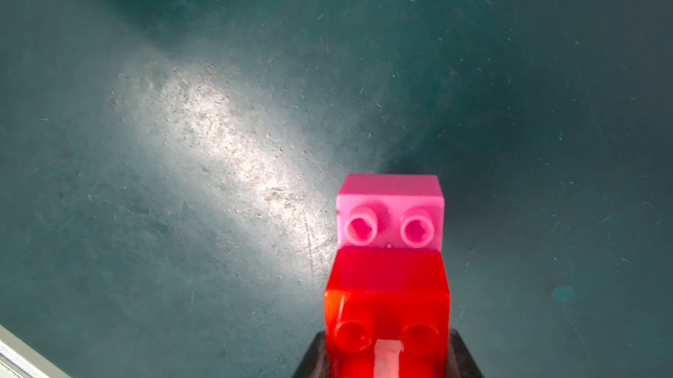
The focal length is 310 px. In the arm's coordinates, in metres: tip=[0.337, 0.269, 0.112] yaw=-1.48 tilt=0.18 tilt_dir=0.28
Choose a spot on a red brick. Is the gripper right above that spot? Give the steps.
Red brick: pixel (386, 309)
Where the gripper would land: (379, 351)
Offset right in the image ≈ 0.002 m
Offset up in the image ≈ 0.024 m
Image right, in the arm's axes = (cos(yaw), sin(yaw)) = (cos(-1.48), sin(-1.48)) = (0.091, -0.996)
Image up, in the arm's axes = (-sin(yaw), cos(yaw)) = (0.996, 0.091)
Move = offset right × image right + offset up × image up = 0.002 × (0.091, -0.996) + 0.024 × (0.996, 0.091) = (0.024, 0.000) m
Target = tip + move = (0.337, 0.269) + (0.024, 0.000) = (0.361, 0.269) m
Length of the move = √(0.024² + 0.000²) = 0.024 m
Lined up (within 0.02 m)? 0.024 ≥ 0.02, so no
